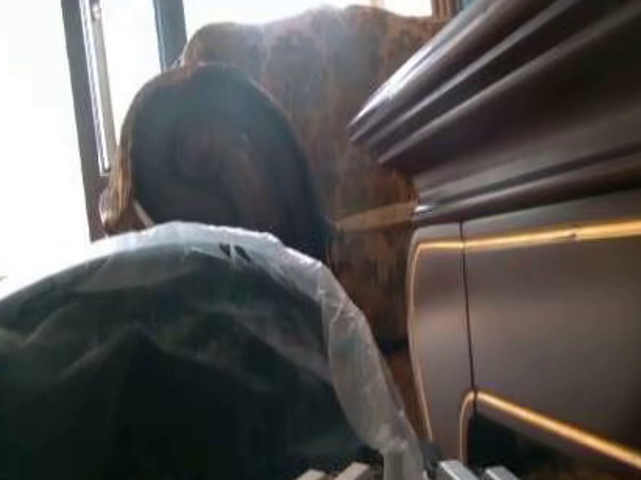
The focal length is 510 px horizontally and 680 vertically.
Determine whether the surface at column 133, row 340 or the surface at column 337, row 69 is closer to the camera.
The surface at column 133, row 340 is the nearer one.

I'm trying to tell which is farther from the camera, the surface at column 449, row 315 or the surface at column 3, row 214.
The surface at column 3, row 214 is further.

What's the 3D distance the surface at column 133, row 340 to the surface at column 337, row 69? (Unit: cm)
About 137 centimeters apart.

